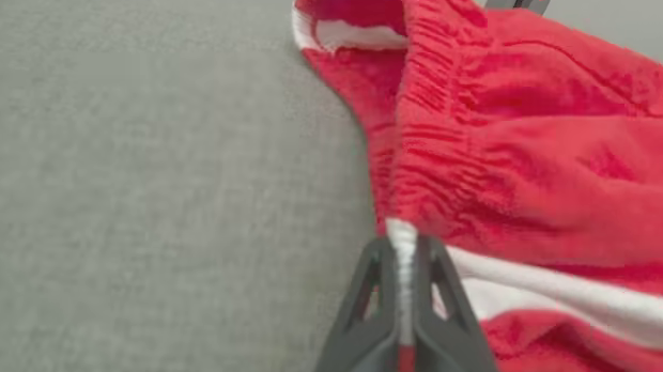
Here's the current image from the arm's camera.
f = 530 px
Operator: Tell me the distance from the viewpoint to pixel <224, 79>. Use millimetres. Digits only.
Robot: 219
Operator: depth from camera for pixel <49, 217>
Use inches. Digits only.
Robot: 6.2
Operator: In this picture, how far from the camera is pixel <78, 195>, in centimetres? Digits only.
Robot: 16.4
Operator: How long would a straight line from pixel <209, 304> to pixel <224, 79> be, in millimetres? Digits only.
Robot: 107
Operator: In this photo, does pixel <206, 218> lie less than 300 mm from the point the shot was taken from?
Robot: Yes.
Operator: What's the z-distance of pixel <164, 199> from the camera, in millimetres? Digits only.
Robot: 166
